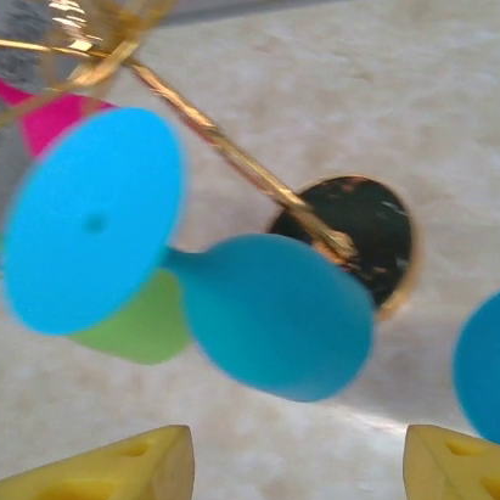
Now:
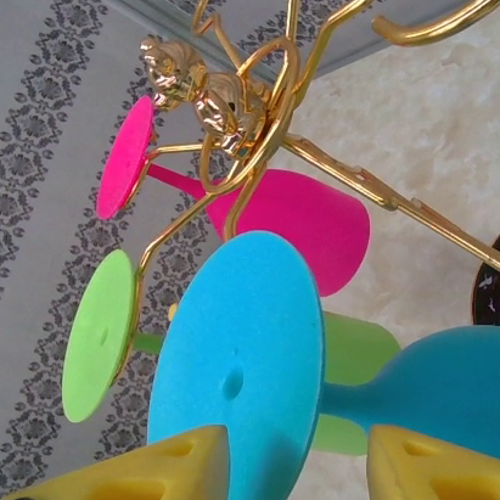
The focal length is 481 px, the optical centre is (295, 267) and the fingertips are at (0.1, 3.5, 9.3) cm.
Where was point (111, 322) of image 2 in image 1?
out of view
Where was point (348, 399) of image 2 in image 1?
[182, 261]
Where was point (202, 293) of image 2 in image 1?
[69, 150]
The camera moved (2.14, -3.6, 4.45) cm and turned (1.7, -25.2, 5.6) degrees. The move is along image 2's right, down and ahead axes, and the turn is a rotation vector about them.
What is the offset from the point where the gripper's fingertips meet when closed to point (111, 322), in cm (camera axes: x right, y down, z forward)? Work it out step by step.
In image 1: out of view, so can't triangulate
Depth by eye ≈ 20.3 cm
Right of the camera = (x − centre x) × depth ÷ focal length = (111 − 295) × 20.3 ÷ 481 = -7.8 cm
Down from the camera = (y − centre y) × depth ÷ focal length = (322 − 267) × 20.3 ÷ 481 = 2.3 cm
Offset = (right, down, depth) − fingertips = (-7.8, 2.3, 20.3) − (0.1, 3.5, 9.3) = (-7.9, -1.2, 11.0) cm
Would the fingertips close on that exact spot? no
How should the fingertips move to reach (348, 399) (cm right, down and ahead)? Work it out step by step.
In image 1: (182, 261)
Lens distortion: small
Without the rotation = (182, 261) rotated by (-1.7, 25.2, -5.6) degrees = (397, 276)
Parallax in y = 276 − 399 = -123 px
Pixels from centre = 276 − 267 = 9 px
Depth = (focal length × move down − pixels from centre × move ahead) ÷ parallax = (481 × (-3.6) − 9 × 4.45) ÷ (-123) = (-1731.6 − 40.05) ÷ (-123) = -1771.65 ÷ (-123) = 14.4 cm
Right of the camera = (x − centre x) × depth ÷ focal length = (348 − 295) × 14.4 ÷ 481 = 1.6 cm
Down from the camera = (y − centre y) × depth ÷ focal length = (399 − 267) × 14.4 ÷ 481 = 4.0 cm
Offset = (right, down, depth) − fingertips = (1.6, 4.0, 14.4) − (0.1, 3.5, 9.3) = (1.5, 0.5, 5.1) cm
Would the fingertips close on that exact spot? no
